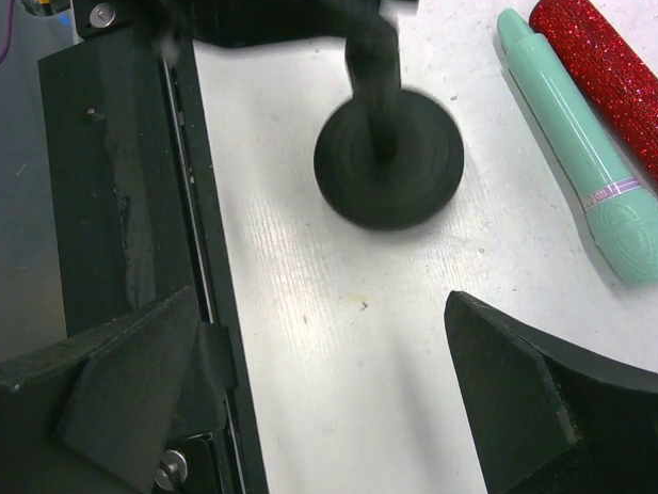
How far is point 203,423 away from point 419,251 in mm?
226

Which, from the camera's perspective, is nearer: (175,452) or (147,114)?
(175,452)

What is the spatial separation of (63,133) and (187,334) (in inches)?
15.39

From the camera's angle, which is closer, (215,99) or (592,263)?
(592,263)

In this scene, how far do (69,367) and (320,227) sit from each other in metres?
0.284

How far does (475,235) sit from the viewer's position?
33.1 cm

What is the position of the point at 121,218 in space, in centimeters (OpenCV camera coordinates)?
(-19.6, -2.7, 39.4)

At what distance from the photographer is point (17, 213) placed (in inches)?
16.51

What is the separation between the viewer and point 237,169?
38.2 centimetres

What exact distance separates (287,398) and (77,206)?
27.5 centimetres

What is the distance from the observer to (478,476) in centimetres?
29.9

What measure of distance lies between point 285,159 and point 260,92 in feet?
0.241

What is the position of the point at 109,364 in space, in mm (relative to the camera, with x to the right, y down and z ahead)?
(-47, 25, 89)

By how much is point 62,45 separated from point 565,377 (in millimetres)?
554

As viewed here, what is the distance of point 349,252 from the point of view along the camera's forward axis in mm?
348

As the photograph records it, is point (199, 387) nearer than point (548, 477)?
No

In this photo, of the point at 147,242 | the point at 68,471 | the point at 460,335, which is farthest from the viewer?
the point at 147,242

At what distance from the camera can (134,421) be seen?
102mm

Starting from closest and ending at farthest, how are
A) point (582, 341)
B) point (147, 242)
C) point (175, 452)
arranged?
point (582, 341)
point (175, 452)
point (147, 242)

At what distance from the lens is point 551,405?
7.9cm

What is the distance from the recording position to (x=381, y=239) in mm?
345

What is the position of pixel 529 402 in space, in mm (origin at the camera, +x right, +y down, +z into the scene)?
(42, 33, 88)

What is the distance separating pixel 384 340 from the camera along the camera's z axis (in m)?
0.329
